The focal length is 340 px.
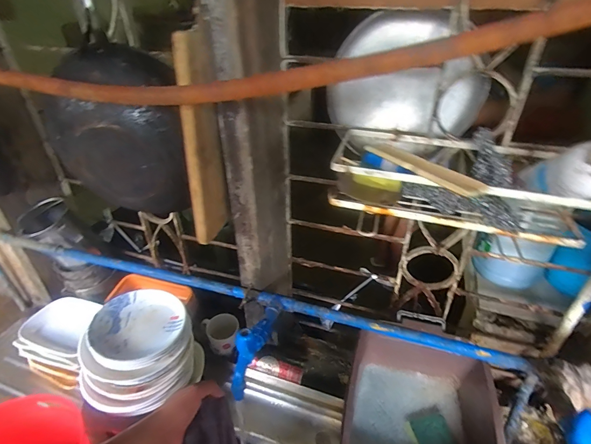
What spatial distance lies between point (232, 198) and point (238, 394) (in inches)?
11.90

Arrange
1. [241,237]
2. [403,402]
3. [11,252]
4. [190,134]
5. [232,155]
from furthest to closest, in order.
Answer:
1. [11,252]
2. [403,402]
3. [241,237]
4. [232,155]
5. [190,134]

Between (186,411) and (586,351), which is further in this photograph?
(586,351)

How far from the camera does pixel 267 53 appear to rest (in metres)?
0.510

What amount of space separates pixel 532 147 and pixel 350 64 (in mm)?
396

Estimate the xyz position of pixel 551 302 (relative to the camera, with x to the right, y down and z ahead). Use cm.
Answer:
(58.8, 18.4, 78.2)

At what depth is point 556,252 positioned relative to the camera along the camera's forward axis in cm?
74.5

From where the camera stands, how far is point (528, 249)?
75.9 centimetres

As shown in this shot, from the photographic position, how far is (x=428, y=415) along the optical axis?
0.684 metres

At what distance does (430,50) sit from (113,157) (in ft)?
1.521

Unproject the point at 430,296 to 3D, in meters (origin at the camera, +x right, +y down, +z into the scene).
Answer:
(0.298, 0.164, 0.751)

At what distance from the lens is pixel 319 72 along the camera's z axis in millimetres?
312

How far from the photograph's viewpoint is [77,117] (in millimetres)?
501

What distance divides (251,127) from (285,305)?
12.79 inches

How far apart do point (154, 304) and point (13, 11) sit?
72.6 cm

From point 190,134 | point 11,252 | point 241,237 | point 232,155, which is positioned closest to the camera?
point 190,134

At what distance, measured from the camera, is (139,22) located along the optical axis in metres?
0.699

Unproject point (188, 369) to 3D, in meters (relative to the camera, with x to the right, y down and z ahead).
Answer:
(-0.224, 0.309, 0.712)

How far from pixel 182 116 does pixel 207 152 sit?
6.3 centimetres

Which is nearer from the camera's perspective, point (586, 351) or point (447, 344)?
point (447, 344)

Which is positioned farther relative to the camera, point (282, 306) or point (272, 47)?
point (282, 306)

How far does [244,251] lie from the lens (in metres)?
0.618

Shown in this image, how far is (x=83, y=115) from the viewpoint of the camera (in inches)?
19.57
